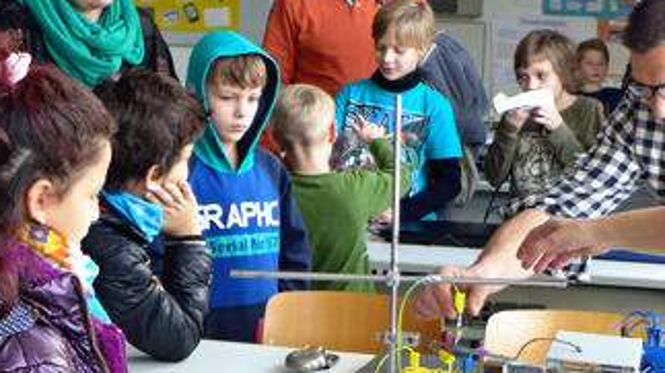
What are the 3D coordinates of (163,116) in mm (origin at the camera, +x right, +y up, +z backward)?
(-294, 122, -2059)

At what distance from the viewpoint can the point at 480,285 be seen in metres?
1.77

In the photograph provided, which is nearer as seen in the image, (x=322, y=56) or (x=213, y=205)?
(x=213, y=205)

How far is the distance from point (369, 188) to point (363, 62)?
3.56 feet

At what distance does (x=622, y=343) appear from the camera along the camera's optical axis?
1.78 metres

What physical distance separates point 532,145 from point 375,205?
0.82 m

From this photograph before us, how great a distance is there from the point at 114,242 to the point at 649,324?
0.97 metres

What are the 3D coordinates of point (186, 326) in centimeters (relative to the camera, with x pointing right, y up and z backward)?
(-25, -24, -204)

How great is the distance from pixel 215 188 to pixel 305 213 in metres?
0.38

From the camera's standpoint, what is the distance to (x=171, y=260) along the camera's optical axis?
2098mm

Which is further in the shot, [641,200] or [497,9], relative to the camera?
[497,9]

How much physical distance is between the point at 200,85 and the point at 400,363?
955 mm

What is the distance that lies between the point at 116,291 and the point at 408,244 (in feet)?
4.83

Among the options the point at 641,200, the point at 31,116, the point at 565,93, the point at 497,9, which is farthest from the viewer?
the point at 497,9

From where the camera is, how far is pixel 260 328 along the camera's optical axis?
246 cm

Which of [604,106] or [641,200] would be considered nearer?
[641,200]

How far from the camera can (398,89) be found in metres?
3.41

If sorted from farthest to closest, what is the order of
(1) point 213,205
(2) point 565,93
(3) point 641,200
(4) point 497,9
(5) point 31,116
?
(4) point 497,9
(2) point 565,93
(3) point 641,200
(1) point 213,205
(5) point 31,116

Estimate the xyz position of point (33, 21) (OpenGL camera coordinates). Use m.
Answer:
(-0.70, 0.38, -2.76)

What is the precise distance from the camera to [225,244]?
8.11 ft

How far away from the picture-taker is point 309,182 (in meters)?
2.81

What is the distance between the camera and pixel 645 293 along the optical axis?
302 centimetres

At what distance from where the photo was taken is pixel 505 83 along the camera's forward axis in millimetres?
5897
